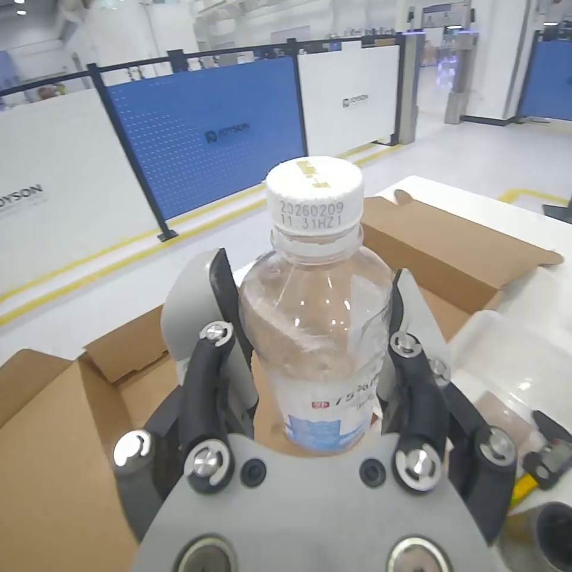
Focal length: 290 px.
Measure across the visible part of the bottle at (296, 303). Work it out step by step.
Physical size ≈ 5.9 cm
Endpoints: (239, 298), (389, 311)
Size in the image = √((389 - 239)² + (311 - 298)²) = 151 px
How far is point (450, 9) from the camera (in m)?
3.483
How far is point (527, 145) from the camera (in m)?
3.110
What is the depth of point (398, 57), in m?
2.975
